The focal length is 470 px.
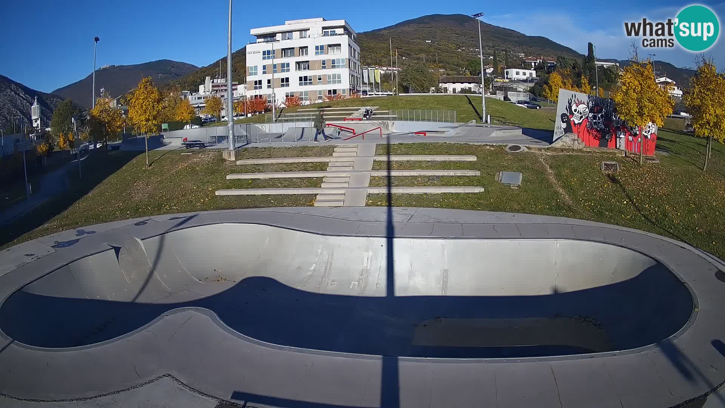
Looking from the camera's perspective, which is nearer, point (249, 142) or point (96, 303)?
point (96, 303)

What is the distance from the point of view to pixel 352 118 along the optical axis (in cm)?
4416

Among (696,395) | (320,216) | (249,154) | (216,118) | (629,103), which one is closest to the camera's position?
(696,395)

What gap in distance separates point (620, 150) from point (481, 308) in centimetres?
1529

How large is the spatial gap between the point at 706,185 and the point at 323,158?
1684 centimetres

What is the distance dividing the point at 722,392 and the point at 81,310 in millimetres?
13086

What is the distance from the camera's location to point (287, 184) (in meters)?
21.6

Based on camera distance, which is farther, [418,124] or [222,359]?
[418,124]

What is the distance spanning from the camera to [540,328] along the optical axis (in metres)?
11.4

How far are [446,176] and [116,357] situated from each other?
16086mm

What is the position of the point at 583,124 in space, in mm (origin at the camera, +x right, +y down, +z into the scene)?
(11276, -4047, 23875)

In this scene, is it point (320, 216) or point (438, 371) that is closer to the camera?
point (438, 371)

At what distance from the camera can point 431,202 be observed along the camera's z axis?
1928 cm

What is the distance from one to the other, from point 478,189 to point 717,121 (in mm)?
12113

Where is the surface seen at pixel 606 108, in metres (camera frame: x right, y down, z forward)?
(12.37, -4.86, 23.80)

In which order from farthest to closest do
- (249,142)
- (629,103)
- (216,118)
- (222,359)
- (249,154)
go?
(216,118) → (249,142) → (249,154) → (629,103) → (222,359)

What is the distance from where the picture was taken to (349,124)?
40562 millimetres

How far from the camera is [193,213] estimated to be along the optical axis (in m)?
19.0

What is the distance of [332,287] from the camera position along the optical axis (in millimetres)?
13500

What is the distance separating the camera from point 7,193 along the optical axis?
25.1 meters

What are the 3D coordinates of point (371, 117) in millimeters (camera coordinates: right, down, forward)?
(890, -8334, 45094)

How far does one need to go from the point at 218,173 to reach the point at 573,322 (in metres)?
17.5

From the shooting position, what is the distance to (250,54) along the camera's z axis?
67.4 metres
